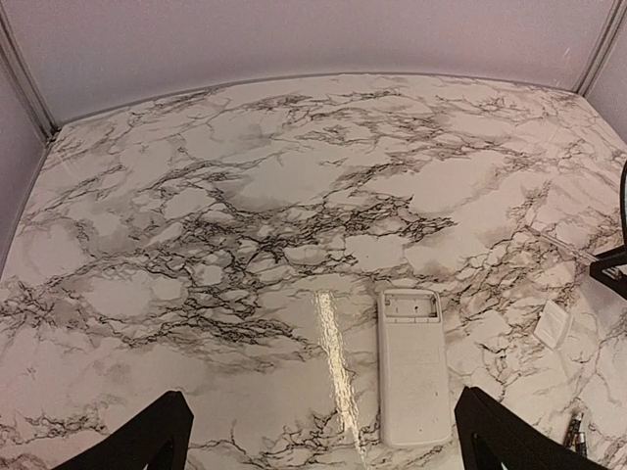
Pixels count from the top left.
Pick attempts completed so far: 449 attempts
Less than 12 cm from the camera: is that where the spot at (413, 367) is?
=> no
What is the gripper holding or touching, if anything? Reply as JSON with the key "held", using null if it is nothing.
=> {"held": null}
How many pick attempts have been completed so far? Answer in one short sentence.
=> So far, 449 pick attempts have been completed.
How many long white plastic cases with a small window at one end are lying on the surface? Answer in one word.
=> One
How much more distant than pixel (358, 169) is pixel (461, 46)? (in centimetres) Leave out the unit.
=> 13
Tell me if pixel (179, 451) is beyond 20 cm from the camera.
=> no
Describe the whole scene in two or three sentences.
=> A white surface with dark marble veins fills most of the view, with plain pale panels behind it. A flat white rectangular item, a shiny narrow strip and a small white piece lie towards the front and right. Dark gripper tips show at the bottom, and part of a black object comes in from the right edge.
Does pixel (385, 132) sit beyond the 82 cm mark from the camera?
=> no
